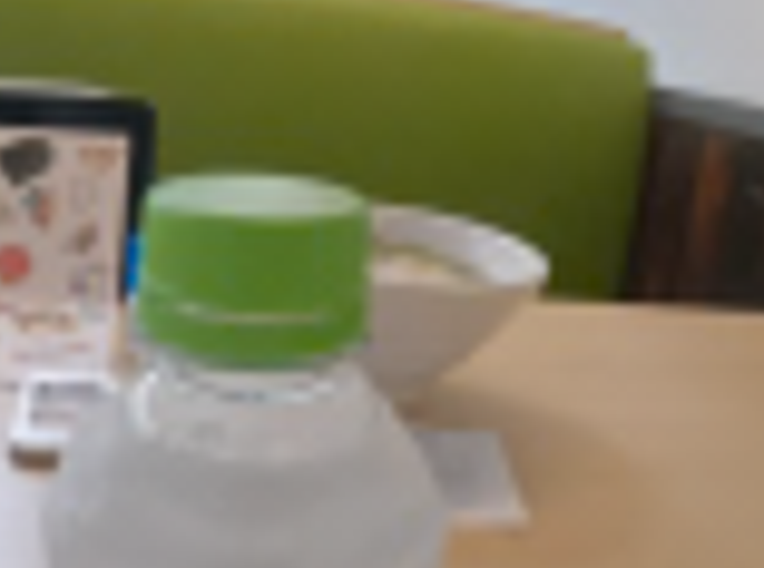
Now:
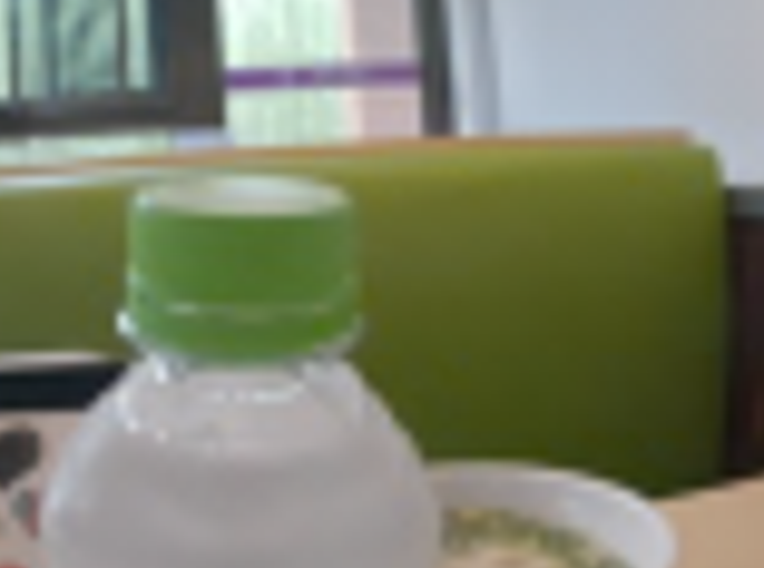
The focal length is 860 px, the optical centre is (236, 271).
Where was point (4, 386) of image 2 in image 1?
[24, 107]
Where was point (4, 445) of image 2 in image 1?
[21, 152]
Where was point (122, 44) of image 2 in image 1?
out of view
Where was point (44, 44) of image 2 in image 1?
out of view
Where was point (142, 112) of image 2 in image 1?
out of view
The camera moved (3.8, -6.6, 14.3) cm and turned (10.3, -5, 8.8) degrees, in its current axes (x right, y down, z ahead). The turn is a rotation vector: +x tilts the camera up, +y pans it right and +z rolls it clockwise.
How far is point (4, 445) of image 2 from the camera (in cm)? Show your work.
Same point in image 1: (21, 152)
Lens distortion: too large to triangulate
Depth by eye ≈ 54.6 cm
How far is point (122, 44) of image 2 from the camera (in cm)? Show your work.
Same point in image 1: out of view, so can't triangulate
Depth by eye ≈ 295.9 cm
